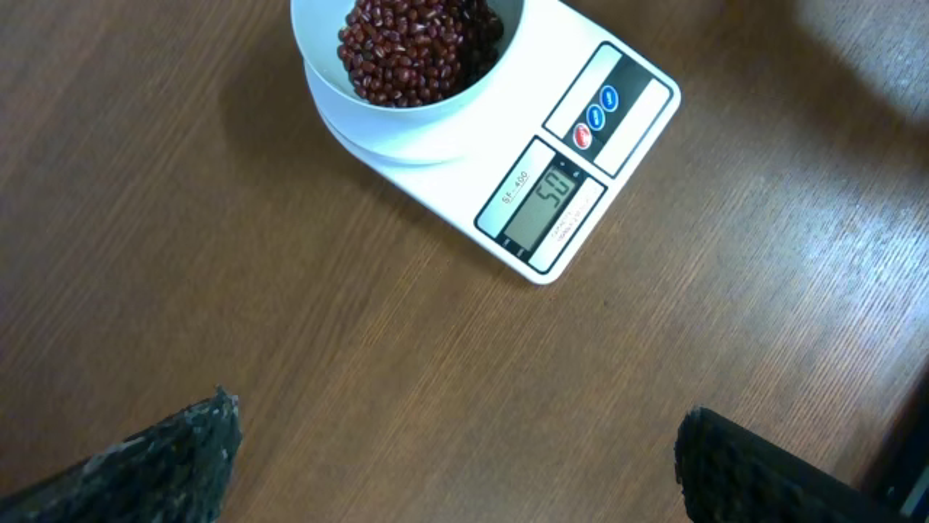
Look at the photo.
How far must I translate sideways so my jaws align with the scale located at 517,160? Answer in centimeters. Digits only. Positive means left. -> -3
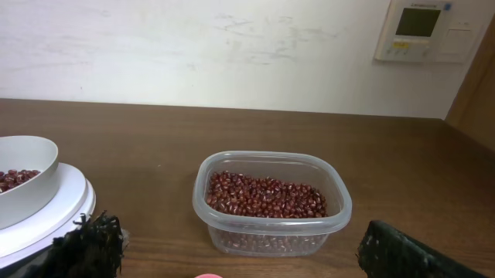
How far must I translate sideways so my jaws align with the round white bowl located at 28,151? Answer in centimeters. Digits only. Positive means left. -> 26
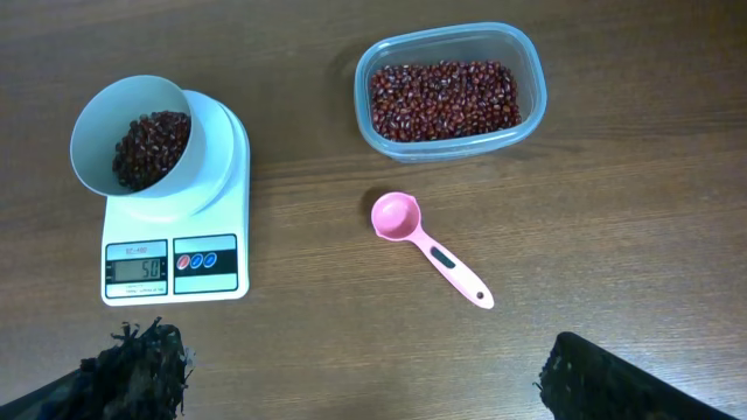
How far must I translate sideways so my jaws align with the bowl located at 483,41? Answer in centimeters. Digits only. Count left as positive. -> -10
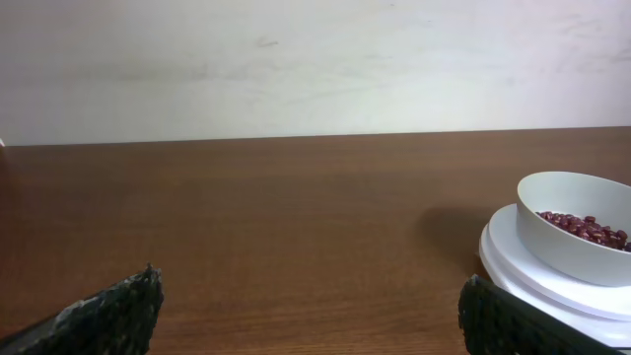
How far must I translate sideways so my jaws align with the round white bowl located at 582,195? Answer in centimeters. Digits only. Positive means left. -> -27
